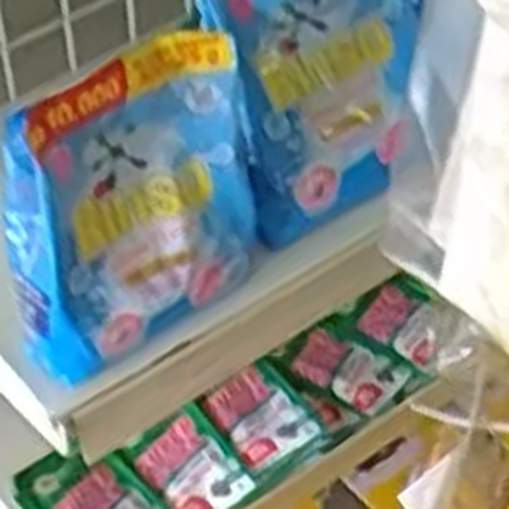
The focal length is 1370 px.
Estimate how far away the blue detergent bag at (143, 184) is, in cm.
74.7
